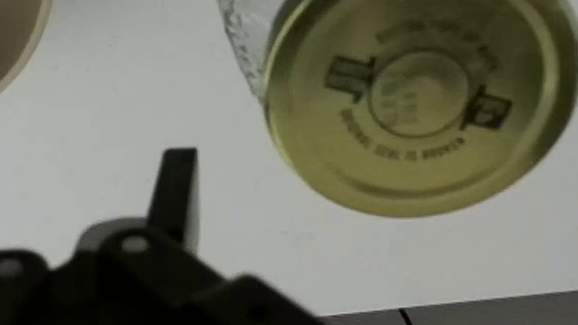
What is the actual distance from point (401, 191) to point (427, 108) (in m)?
0.02

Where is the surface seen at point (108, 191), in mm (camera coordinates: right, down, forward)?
(-92, 14, 366)

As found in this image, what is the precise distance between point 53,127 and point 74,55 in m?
0.04

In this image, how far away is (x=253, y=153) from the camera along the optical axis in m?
0.36

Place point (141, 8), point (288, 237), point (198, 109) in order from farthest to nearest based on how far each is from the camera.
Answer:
1. point (288, 237)
2. point (198, 109)
3. point (141, 8)

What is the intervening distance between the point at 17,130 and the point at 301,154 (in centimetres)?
23.6

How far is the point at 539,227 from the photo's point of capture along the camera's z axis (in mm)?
403

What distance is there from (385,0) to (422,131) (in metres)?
0.03

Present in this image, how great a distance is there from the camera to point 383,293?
42.4 centimetres

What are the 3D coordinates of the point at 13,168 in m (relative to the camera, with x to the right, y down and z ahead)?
(-0.137, 0.003, 0.354)

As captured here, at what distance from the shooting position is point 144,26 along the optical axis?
12.40 inches

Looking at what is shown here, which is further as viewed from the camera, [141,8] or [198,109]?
[198,109]

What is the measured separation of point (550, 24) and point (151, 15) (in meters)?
0.21

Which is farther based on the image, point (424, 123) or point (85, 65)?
point (85, 65)

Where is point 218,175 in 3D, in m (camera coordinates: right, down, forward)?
(-0.036, 0.006, 0.366)

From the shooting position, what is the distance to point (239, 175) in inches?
14.44

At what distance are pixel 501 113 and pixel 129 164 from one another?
245mm

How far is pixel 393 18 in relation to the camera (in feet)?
0.44

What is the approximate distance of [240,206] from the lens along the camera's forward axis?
378mm

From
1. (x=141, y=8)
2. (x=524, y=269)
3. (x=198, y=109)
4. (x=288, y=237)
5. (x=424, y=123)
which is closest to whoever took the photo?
(x=424, y=123)

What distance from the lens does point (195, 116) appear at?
13.54 inches

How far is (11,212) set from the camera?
1.215 ft

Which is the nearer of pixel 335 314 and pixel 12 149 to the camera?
pixel 12 149
